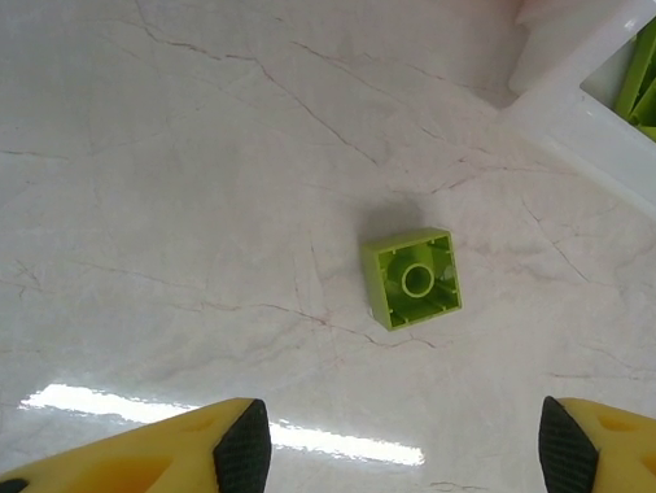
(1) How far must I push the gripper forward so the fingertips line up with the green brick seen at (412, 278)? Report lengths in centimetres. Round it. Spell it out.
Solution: Ten centimetres
